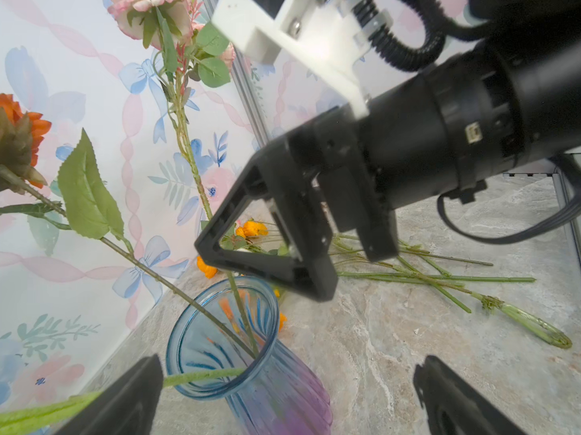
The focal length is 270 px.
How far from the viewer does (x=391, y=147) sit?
120 mm

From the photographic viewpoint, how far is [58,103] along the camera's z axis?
0.470 meters

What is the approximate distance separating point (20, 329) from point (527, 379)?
73.9cm

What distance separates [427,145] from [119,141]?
0.614 metres

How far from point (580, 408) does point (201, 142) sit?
787 mm

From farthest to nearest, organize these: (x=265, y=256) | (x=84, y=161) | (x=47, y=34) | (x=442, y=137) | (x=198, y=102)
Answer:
1. (x=198, y=102)
2. (x=47, y=34)
3. (x=84, y=161)
4. (x=265, y=256)
5. (x=442, y=137)

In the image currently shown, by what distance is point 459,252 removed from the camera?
460mm

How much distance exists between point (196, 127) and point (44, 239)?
390 mm

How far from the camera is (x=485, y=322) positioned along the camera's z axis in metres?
0.370

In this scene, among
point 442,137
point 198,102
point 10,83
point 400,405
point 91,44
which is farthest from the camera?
point 198,102

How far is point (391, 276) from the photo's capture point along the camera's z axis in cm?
46.7

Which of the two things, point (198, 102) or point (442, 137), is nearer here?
point (442, 137)

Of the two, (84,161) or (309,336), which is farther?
(309,336)

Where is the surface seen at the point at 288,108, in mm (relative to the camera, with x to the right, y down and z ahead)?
(-6, -301, 790)

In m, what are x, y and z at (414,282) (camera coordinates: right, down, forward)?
(0.205, 0.100, 0.445)

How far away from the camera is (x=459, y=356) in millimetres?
350

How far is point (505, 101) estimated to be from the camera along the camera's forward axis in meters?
0.104

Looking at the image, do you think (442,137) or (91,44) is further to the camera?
(91,44)

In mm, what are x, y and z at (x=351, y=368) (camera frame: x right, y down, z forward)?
(87, 200, 381)

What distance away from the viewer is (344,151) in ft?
0.346

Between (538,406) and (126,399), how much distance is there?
0.411 meters

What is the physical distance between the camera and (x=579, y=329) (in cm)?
33.2

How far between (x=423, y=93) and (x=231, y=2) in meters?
0.098
